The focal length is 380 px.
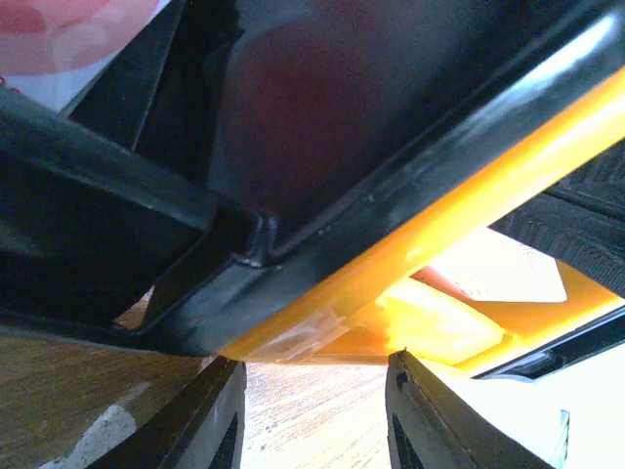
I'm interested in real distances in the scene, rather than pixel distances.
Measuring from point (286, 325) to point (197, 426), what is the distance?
2.6 cm

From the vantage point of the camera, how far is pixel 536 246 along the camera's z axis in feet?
0.282

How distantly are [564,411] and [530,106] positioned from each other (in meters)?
0.749

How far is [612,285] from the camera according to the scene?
0.083 meters

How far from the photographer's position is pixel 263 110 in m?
0.057

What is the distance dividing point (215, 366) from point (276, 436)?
0.154 feet

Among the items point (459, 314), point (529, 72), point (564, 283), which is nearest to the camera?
point (529, 72)

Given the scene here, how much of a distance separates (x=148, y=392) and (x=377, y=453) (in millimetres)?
116

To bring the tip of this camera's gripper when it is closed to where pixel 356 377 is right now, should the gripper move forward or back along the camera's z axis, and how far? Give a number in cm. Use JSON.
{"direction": "forward", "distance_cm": 5.1}

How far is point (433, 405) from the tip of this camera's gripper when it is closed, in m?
0.036

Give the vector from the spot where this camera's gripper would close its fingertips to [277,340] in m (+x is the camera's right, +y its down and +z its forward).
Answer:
(-0.006, -0.018, -0.036)

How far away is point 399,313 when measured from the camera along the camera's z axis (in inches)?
3.38

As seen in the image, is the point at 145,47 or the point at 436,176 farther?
the point at 145,47

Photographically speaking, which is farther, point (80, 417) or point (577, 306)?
point (577, 306)

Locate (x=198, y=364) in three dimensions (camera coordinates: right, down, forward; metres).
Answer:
(-0.028, 0.031, 0.094)

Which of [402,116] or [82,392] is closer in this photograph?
[402,116]

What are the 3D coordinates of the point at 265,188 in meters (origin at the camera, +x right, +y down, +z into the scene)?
(-0.006, -0.007, 0.051)

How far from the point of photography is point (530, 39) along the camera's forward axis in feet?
0.110

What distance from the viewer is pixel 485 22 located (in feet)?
0.119

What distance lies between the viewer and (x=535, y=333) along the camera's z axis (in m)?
0.128

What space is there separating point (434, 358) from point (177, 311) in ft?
0.310

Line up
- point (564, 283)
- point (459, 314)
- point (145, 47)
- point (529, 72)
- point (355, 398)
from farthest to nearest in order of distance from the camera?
1. point (355, 398)
2. point (564, 283)
3. point (459, 314)
4. point (145, 47)
5. point (529, 72)

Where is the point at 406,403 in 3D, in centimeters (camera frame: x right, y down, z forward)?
(2.0, 3.4, 7.9)

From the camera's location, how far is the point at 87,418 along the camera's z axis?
0.075m

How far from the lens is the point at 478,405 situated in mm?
259

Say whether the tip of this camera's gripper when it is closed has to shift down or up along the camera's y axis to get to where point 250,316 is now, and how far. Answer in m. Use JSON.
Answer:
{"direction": "up", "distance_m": 0.024}
